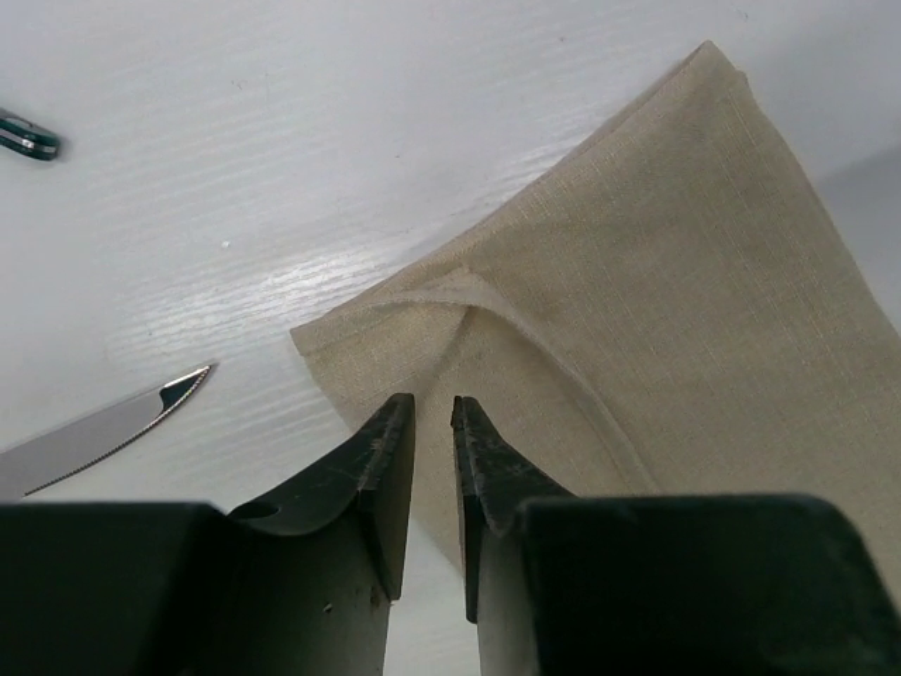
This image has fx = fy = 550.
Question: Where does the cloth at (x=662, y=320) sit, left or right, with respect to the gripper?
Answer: Right.

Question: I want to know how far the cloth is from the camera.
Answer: 19.9 cm.

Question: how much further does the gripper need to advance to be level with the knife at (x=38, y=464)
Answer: Roughly 1.1 cm ahead of the tips.

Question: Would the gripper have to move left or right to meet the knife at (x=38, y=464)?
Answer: Left, that's it.

